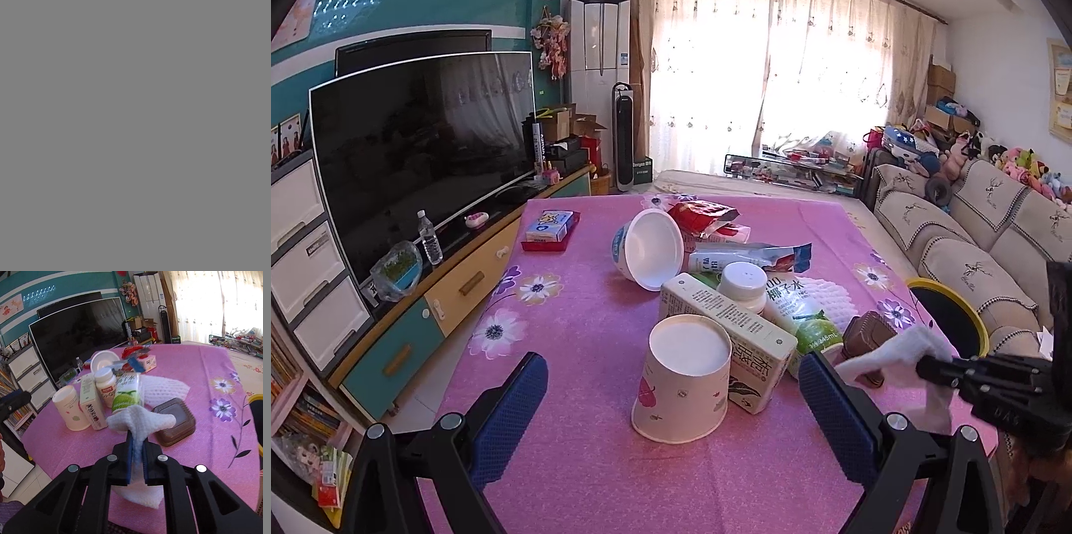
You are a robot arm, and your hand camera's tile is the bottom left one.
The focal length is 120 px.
(1) I want to know how far the white paper towel @ column 141, row 422 is from the camera.
Solution: 4.2 inches
(2) Is the separation between the point at column 88, row 468 and the camera under 1.3 inches?
Solution: no
(3) I'm trying to tell which is farther from the camera, the point at column 226, row 329 or the point at column 57, row 371.
Solution: the point at column 226, row 329
(4) How much more remote from the camera is the point at column 72, row 371 than the point at column 195, row 351?
Solution: 37.1 inches
(5) In this photo, does the point at column 134, row 509 lie less than 3 inches from the point the shot was taken from?
Solution: no
(6) What depth does the camera see the point at column 49, row 320 at?
Solution: 38.4 inches
